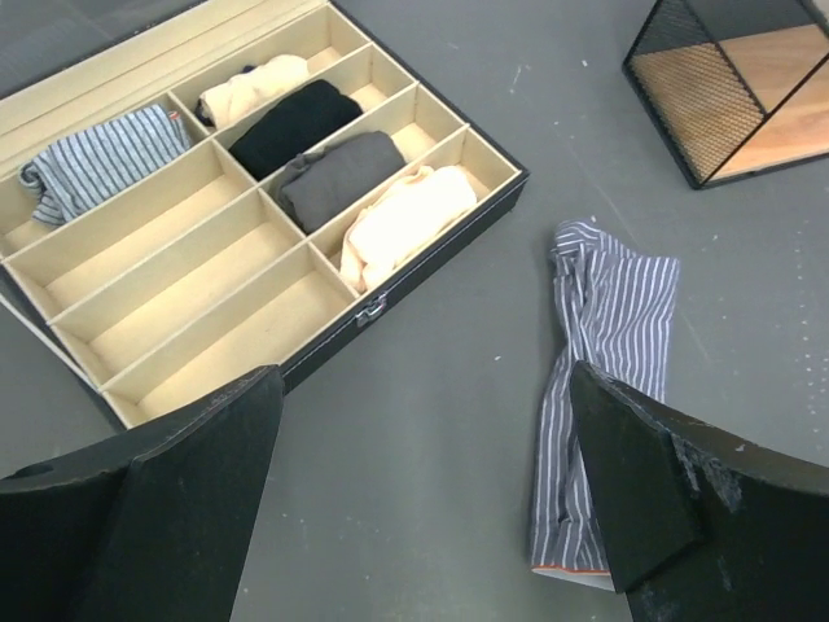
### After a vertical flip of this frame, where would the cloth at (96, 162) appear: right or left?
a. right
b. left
b.

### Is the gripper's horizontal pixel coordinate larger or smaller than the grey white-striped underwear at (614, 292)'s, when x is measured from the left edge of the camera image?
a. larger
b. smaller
b.

